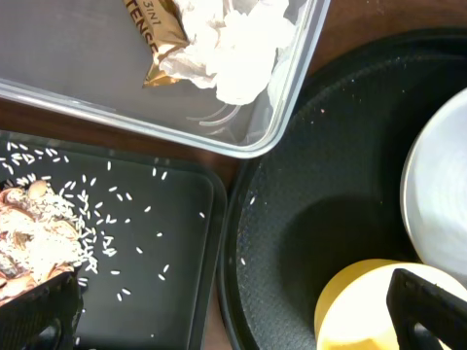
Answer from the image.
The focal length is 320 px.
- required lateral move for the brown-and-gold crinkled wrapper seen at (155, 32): Left.
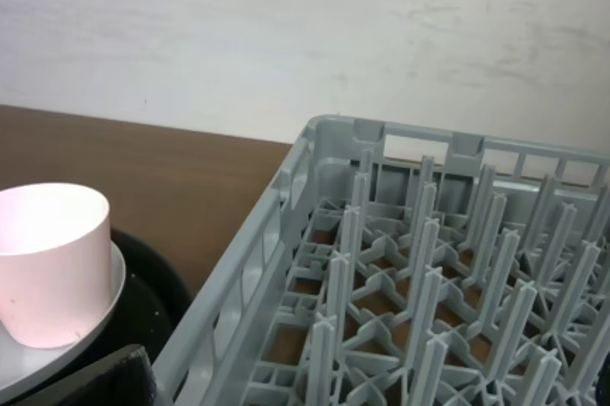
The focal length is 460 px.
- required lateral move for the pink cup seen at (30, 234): Left.
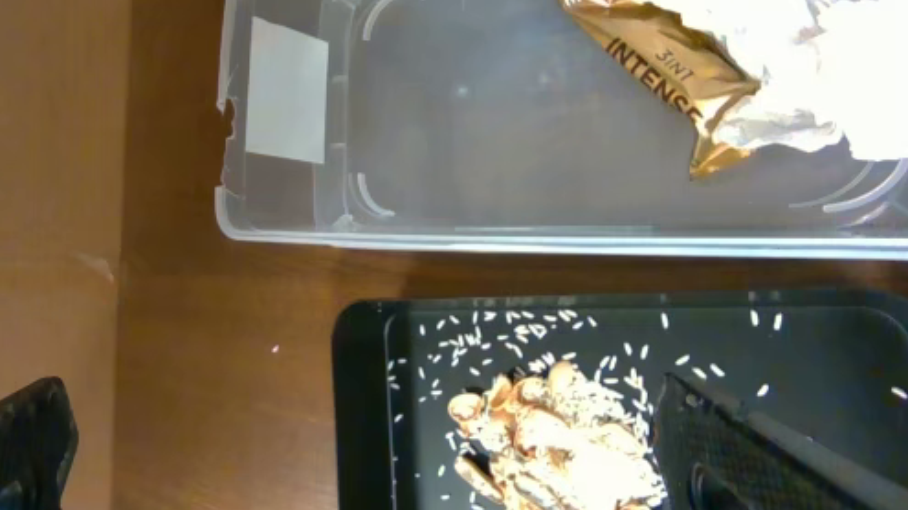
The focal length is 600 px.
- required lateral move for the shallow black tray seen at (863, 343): Right.
